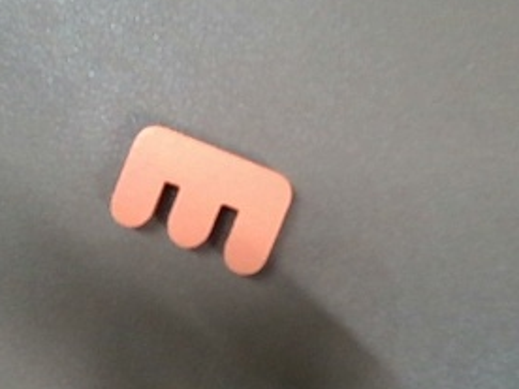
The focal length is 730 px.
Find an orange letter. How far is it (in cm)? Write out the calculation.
Pixel: (213, 179)
Edge pixels: (125, 167), (279, 232)
Size in the image = √((279 - 125)² + (232 - 167)²) = 167 px
Physical size ≈ 3.2 cm
Depth = focal length · physical size / size in the image = 730 · 3.2 / 167 = 14.0 cm
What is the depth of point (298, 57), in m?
0.14
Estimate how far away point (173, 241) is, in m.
0.14
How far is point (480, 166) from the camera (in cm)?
14.2
